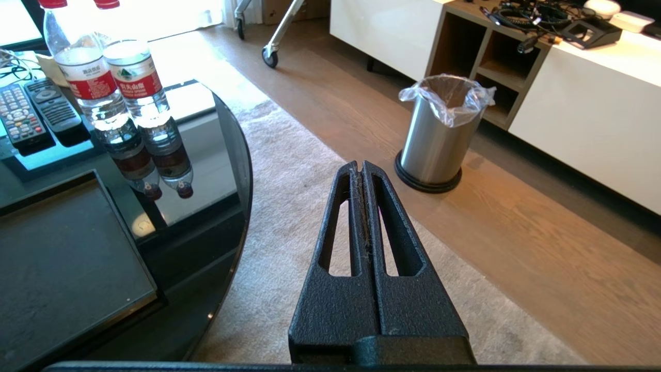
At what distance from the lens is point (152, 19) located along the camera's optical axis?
1854mm

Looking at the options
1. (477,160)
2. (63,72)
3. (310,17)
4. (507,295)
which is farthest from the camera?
(310,17)

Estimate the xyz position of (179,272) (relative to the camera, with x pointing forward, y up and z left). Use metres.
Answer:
(0.389, -0.091, 0.173)

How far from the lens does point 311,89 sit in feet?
5.04

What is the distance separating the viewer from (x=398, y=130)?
135.6 centimetres

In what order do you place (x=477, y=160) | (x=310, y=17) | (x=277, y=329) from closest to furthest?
(x=277, y=329) < (x=477, y=160) < (x=310, y=17)

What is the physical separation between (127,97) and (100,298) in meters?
0.32

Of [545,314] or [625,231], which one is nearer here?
[545,314]

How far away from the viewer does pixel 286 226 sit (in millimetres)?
1003

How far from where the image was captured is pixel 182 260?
0.40 m

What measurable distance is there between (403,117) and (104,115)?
1.12 meters

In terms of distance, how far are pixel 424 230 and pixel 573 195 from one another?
56.4 cm

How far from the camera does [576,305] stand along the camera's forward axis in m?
0.87

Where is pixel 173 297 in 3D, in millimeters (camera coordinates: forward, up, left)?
(369, -114, 171)

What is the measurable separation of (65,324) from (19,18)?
1900mm

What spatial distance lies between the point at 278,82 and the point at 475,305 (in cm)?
122.5

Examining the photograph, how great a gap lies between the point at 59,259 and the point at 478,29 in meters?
1.46

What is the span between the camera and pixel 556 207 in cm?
109.3

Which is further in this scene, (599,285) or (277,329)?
(599,285)

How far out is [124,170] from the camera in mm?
490

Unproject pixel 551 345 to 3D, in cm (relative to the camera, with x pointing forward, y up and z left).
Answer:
(76.8, -34.9, -50.7)

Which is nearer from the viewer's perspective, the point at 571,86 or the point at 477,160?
the point at 571,86

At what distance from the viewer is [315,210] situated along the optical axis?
1.05m
